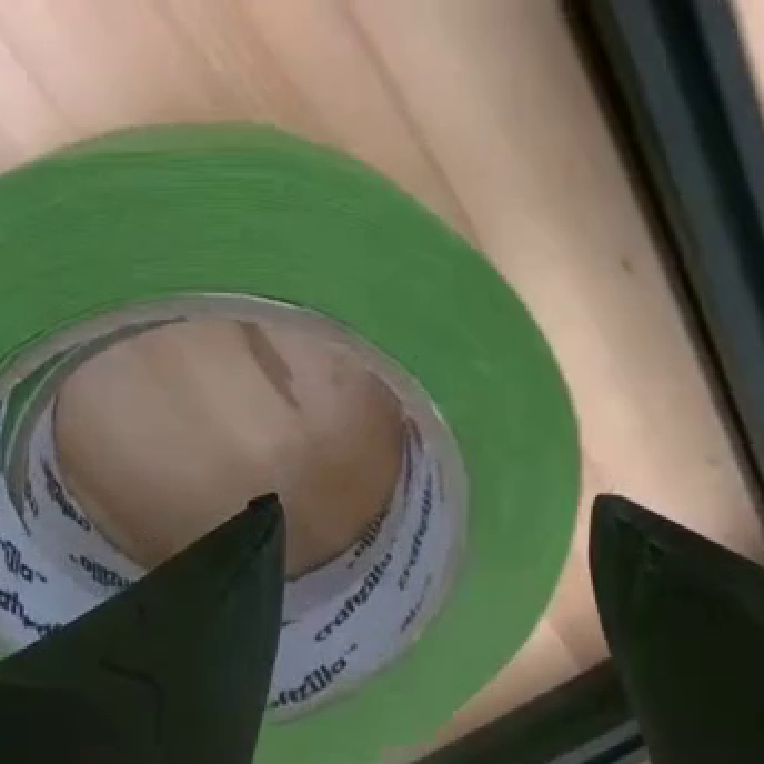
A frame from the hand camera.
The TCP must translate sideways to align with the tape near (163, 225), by 3.8 centimeters to the left.
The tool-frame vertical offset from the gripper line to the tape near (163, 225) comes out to 4.5 centimeters up.
